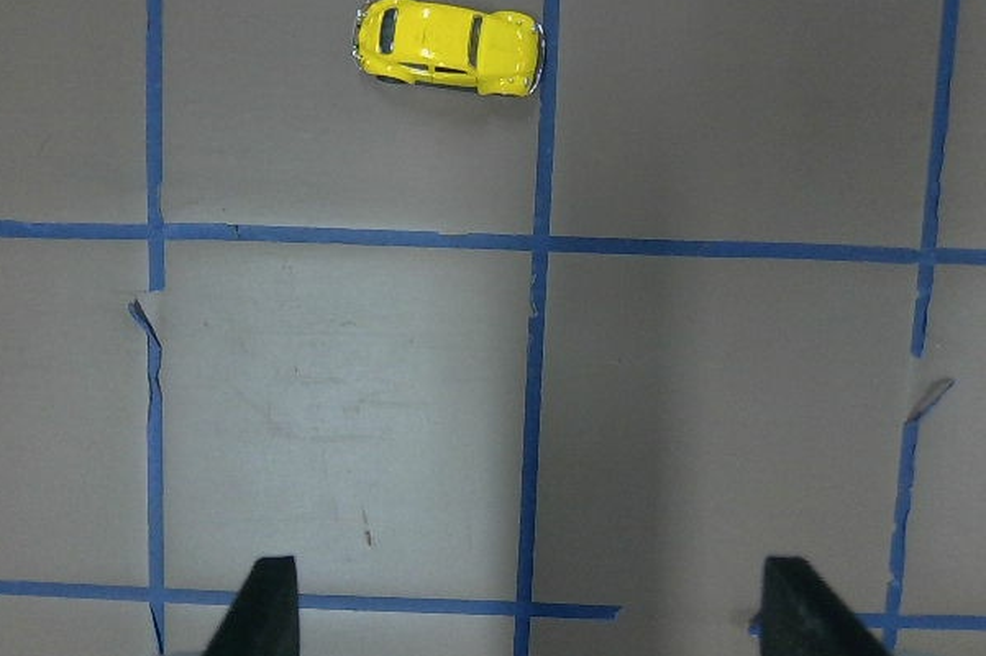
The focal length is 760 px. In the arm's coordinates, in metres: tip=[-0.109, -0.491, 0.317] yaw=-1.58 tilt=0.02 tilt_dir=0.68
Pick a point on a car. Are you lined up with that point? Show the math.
Car: pixel (407, 41)
Spot straight below the gripper: (491, 347)
Offset right in the image ≈ -0.048 m
Offset up in the image ≈ 0.183 m
Image right, in the arm's axes = (cos(yaw), sin(yaw)) = (cos(-1.58), sin(-1.58)) = (-0.009, -1.000)
Image up, in the arm's axes = (-sin(yaw), cos(yaw)) = (1.000, -0.009)
Move = offset right × image right + offset up × image up = -0.048 × (-0.009, -1.000) + 0.183 × (1.000, -0.009) = (0.183, 0.046) m
Goal = tip + move = (-0.109, -0.491) + (0.183, 0.046) = (0.074, -0.445) m
Distance to move = √(0.183² + 0.046²) = 0.189 m
Lined up (within 0.02 m)? 0.189 ≥ 0.02, so no
